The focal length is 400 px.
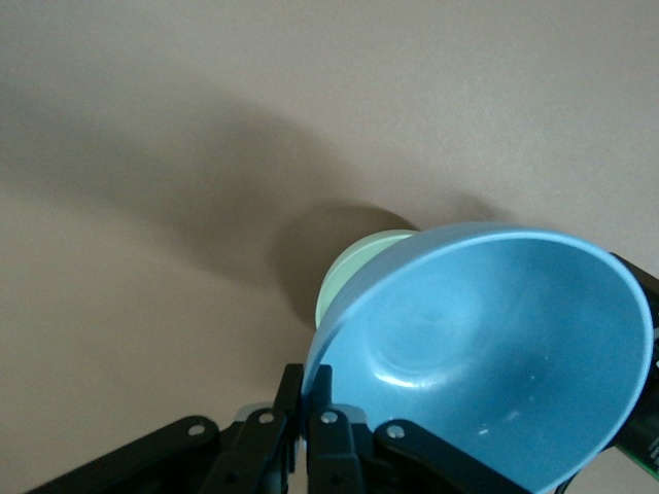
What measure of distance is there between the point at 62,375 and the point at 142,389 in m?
0.071

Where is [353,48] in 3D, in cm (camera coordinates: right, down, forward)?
(1.5, -14.5, 28.4)

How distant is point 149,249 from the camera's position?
0.326 m

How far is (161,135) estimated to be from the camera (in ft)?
0.959

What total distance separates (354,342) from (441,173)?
194 millimetres

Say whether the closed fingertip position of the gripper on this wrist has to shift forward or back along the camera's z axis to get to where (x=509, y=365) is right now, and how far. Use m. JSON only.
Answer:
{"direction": "forward", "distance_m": 0.026}

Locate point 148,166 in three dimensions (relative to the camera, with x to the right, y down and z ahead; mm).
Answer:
(-139, -64, 300)

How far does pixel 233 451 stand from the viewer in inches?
3.74

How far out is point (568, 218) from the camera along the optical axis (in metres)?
0.359

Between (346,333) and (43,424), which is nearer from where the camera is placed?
(346,333)

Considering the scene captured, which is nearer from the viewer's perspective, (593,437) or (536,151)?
(593,437)

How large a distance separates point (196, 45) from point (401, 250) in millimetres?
227

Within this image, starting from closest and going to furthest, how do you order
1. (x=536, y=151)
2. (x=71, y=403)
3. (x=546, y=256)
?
(x=546, y=256) < (x=536, y=151) < (x=71, y=403)

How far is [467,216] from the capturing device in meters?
0.347

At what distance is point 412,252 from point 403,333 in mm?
76

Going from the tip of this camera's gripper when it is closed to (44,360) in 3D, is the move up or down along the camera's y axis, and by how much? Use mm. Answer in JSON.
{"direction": "down", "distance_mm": 36}

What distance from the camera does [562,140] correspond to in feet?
1.078

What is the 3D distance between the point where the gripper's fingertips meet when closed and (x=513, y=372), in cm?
10.0

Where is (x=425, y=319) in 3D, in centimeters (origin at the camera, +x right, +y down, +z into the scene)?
(4.5, 3.3, 19.2)

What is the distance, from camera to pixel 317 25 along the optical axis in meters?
0.275

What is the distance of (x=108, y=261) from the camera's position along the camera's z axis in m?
0.326

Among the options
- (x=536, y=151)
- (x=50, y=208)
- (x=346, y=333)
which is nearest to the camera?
(x=346, y=333)

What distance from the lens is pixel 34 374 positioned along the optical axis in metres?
0.360

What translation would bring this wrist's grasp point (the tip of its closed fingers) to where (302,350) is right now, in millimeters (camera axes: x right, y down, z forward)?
(-19, 32, 218)

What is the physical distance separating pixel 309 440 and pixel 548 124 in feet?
1.053

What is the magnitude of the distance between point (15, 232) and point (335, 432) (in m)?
0.324

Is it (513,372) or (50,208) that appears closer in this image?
(513,372)
